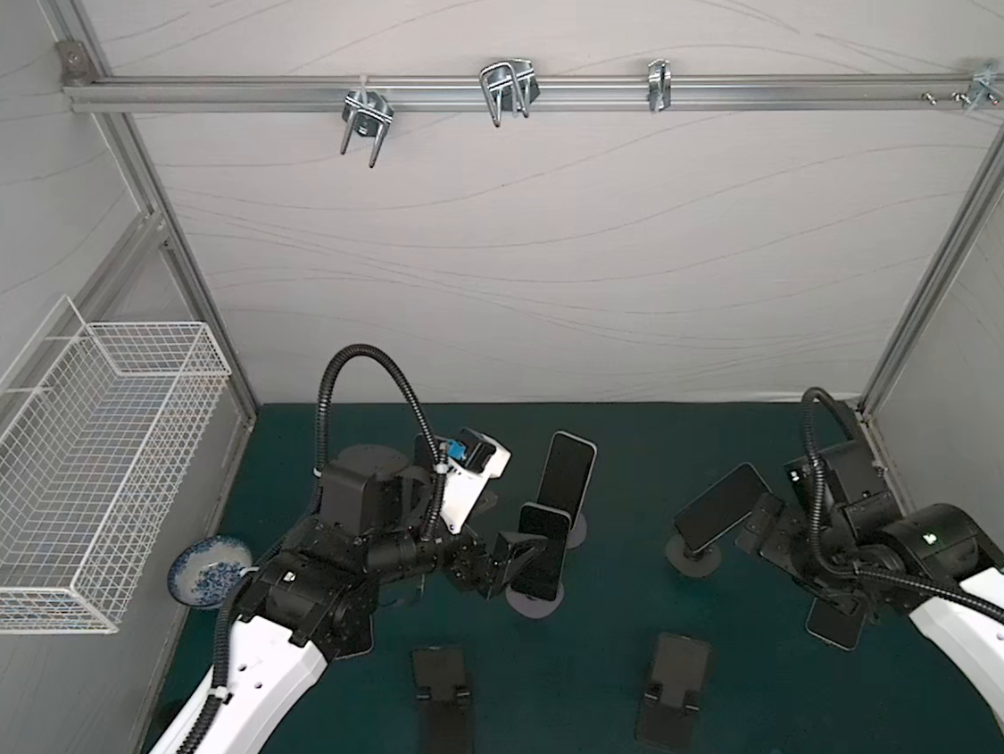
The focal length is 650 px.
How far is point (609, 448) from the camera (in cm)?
95.6
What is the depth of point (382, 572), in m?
0.567
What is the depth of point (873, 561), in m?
0.501
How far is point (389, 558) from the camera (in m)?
0.574
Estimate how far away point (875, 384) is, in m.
1.223
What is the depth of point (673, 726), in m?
0.861
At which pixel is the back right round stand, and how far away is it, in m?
(701, 563), 1.031 m
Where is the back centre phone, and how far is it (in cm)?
(570, 462), 97.2 cm
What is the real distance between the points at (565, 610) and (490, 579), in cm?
38.2
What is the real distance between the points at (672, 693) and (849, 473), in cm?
40.1
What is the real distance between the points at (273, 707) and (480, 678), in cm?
47.9
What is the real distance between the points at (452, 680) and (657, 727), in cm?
27.7
